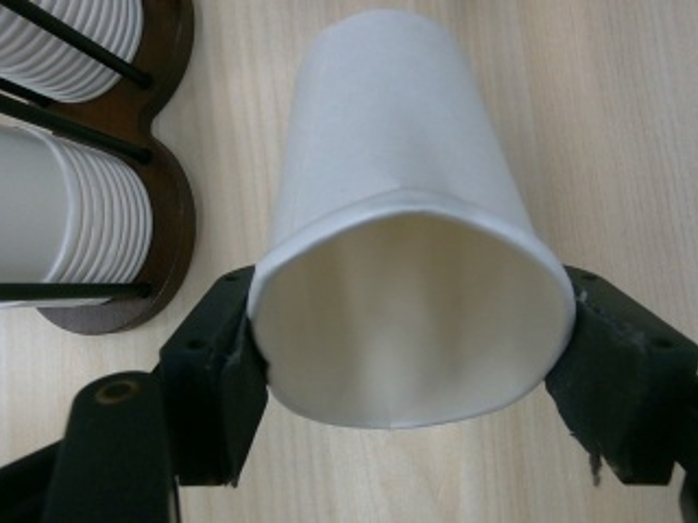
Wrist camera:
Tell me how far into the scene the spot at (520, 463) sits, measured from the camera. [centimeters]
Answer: roughly 18.3 cm
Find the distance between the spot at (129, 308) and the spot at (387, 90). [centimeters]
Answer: roughly 19.1 cm
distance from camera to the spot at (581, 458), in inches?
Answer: roughly 7.0 in
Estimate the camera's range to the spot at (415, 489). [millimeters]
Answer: roughly 196 mm
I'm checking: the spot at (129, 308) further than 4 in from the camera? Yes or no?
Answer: yes
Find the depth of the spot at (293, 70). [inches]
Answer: roughly 8.7 in
